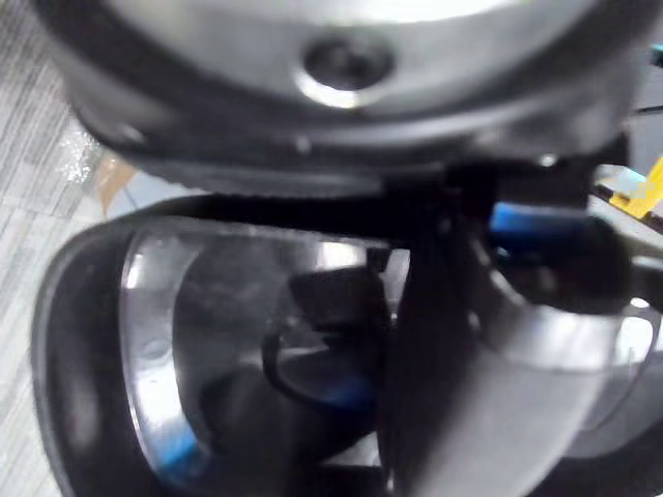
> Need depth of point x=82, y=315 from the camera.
77 millimeters
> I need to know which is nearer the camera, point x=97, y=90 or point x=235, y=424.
point x=97, y=90
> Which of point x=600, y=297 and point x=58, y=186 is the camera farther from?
point x=58, y=186
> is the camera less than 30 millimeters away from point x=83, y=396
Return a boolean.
false
